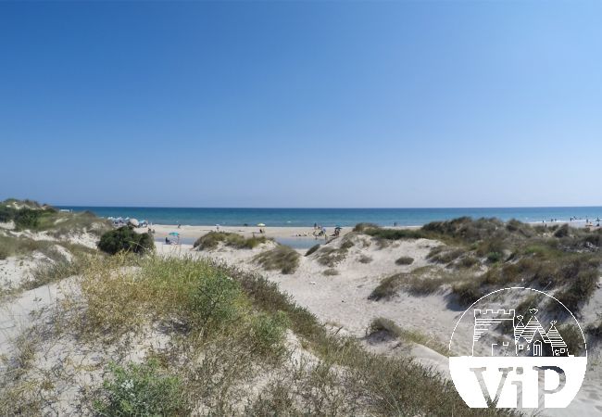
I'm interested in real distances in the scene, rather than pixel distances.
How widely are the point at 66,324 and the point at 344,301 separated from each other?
461 inches

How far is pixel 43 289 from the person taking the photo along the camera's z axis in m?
5.25

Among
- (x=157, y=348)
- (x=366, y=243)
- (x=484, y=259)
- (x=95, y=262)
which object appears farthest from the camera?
(x=366, y=243)

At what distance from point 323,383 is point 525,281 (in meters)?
11.3

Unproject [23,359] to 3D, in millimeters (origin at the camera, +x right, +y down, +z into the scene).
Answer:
(-2751, 1493, 3414)

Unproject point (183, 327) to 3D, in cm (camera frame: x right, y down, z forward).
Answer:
(-136, 138, 399)

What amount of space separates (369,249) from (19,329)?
20.0 meters

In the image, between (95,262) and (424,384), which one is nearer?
(424,384)

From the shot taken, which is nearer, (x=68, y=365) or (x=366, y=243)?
(x=68, y=365)

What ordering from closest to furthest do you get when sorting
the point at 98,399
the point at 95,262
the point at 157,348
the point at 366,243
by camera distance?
the point at 98,399
the point at 157,348
the point at 95,262
the point at 366,243

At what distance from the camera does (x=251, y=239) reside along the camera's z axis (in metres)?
27.4

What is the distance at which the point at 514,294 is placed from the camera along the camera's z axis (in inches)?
439

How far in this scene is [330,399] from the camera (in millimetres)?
3303

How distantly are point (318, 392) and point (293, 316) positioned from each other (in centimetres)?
243

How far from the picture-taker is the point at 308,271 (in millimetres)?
20344

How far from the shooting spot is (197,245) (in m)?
28.6

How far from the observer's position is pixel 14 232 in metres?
20.7

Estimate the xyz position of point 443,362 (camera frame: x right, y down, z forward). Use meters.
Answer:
(2.95, 3.20, 7.15)

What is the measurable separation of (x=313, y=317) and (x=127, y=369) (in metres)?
3.87

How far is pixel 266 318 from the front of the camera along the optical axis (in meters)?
4.18

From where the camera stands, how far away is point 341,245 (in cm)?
2372

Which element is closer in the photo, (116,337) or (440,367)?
(116,337)

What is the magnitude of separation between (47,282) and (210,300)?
345cm
